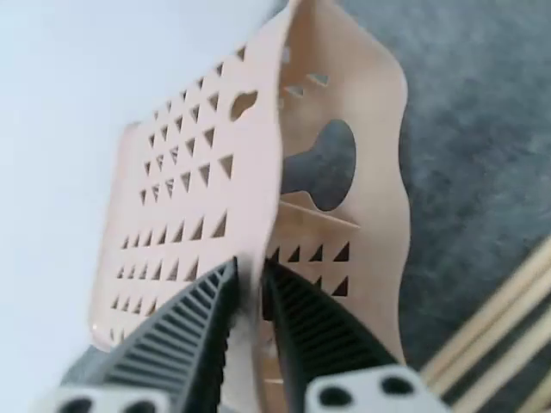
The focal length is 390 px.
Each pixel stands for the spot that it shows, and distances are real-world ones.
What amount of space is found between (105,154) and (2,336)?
0.18 m

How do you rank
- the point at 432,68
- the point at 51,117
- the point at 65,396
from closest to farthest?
the point at 65,396, the point at 432,68, the point at 51,117

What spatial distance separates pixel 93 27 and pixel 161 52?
0.168ft

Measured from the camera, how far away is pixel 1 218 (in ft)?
0.98

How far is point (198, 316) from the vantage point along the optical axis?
99 mm

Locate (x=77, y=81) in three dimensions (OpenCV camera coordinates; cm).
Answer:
(-14.7, -9.5, 29.0)

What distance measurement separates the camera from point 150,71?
12.46 inches

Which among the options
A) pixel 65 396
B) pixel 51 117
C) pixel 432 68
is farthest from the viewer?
pixel 51 117

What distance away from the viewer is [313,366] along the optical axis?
82 millimetres

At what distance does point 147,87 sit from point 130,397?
295 mm

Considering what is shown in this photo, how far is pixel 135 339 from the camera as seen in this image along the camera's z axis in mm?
91

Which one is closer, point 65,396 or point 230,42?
point 65,396

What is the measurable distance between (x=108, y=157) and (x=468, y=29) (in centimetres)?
27.5

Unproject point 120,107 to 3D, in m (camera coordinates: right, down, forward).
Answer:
(-0.126, -0.082, 0.316)

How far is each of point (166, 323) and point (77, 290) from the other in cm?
30.4

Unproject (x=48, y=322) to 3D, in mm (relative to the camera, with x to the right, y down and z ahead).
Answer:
(-205, 103, 354)

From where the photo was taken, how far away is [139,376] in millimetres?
80

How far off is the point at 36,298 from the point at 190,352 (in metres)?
0.32

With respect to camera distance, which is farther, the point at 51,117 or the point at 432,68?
the point at 51,117

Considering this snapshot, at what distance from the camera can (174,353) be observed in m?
0.09

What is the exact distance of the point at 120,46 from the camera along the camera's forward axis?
0.30 metres

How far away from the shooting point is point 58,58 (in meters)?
0.28
